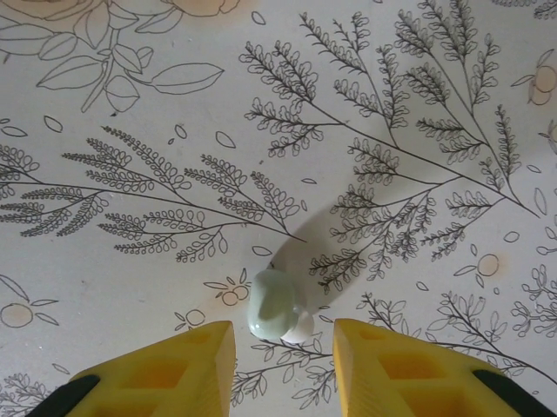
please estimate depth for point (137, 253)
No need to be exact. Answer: 10 centimetres
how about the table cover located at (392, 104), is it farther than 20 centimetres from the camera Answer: no
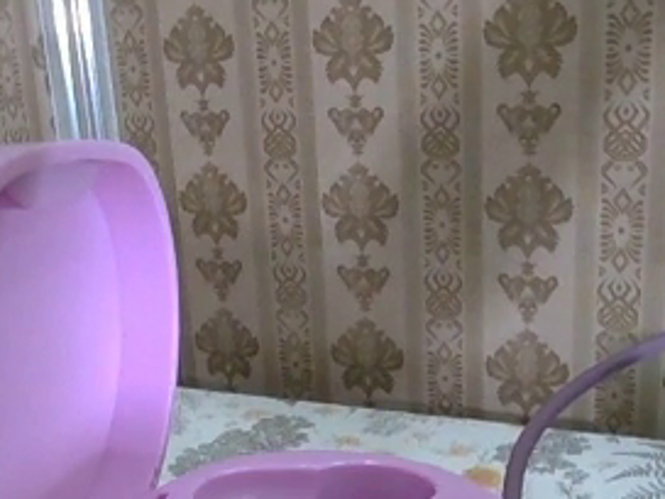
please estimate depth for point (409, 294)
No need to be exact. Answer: 81 centimetres
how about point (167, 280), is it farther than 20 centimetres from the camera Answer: no
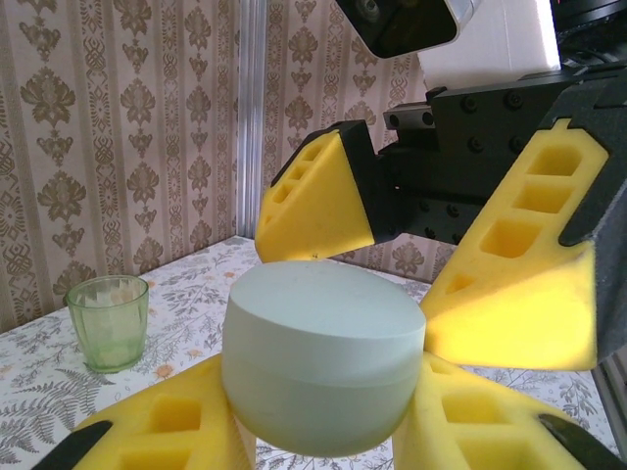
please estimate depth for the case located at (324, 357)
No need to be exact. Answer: 6 centimetres
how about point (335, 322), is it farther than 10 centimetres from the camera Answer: no
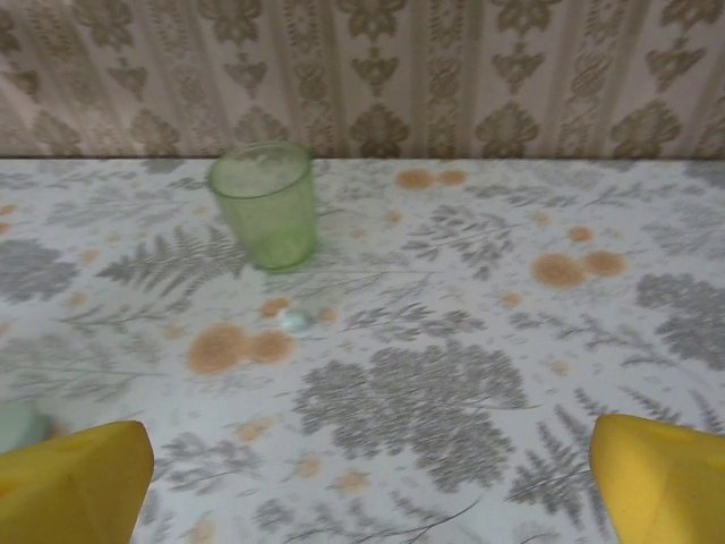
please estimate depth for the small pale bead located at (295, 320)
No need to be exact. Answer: 34 centimetres
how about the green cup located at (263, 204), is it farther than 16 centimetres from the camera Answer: yes
